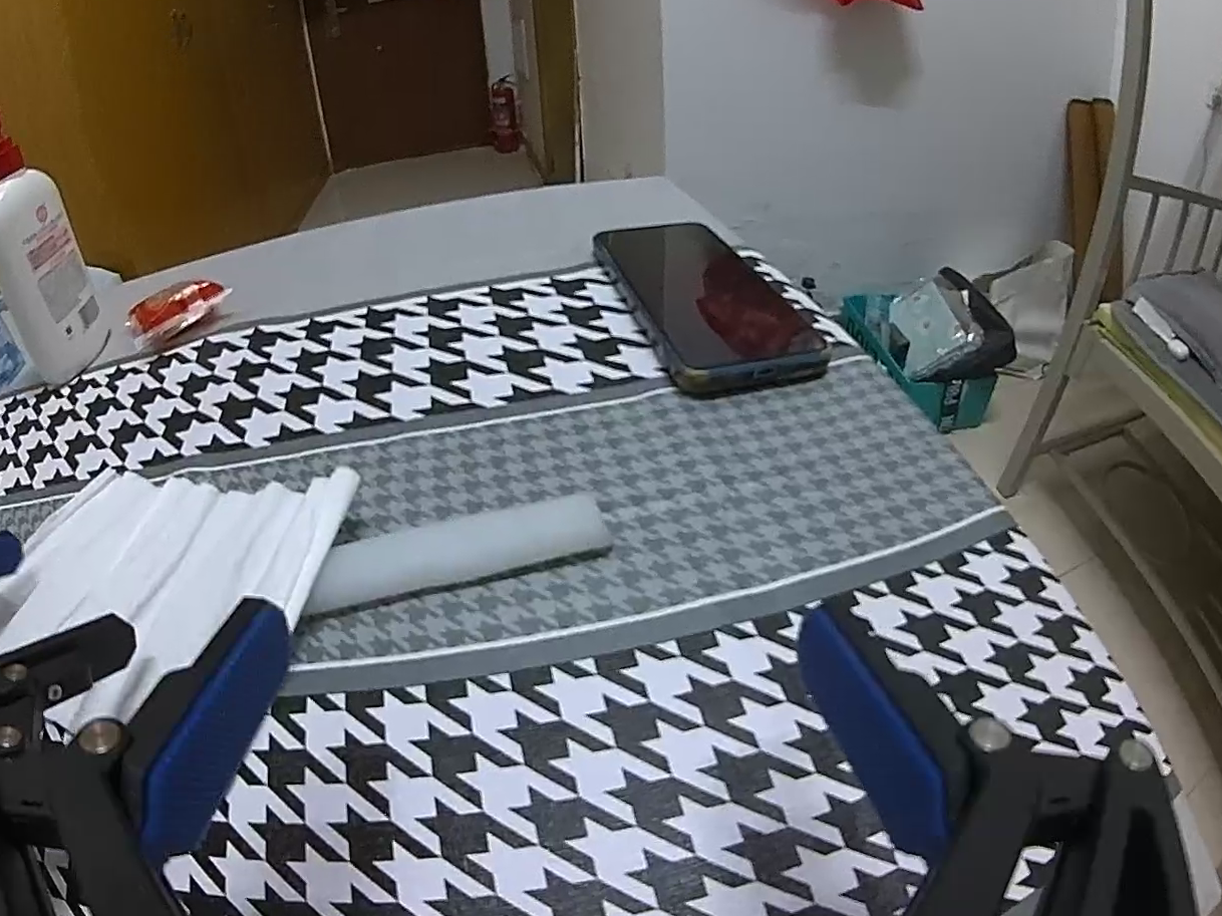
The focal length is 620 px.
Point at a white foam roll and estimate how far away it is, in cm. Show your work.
Pixel: (477, 548)
Edges: (314, 585), (602, 518)
Apparent size = √((602 - 314)² + (585 - 518)²) = 296 px
Real size ≈ 9.5 cm
Depth = focal length × real size / apparent size = 620 × 9.5 / 296 = 19.9 cm
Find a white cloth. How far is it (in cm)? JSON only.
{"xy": [165, 557], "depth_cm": 19.8}
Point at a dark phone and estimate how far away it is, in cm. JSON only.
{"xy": [721, 326], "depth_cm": 27.7}
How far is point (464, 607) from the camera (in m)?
0.18
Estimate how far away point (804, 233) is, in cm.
133.2
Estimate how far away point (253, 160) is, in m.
2.14
